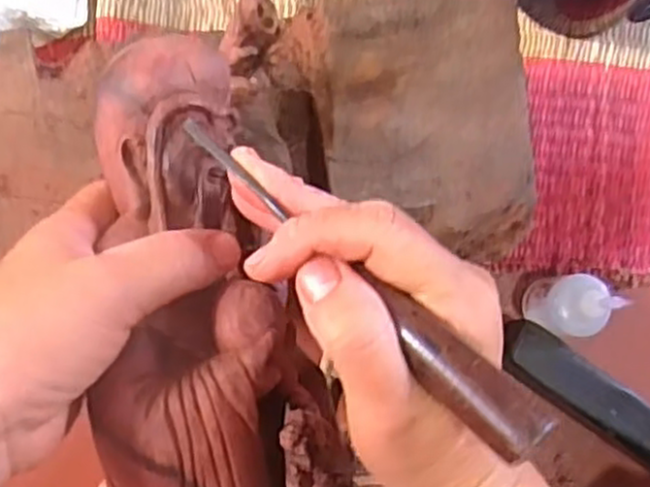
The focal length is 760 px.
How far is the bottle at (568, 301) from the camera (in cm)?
43.6
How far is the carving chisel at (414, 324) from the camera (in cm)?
24.3
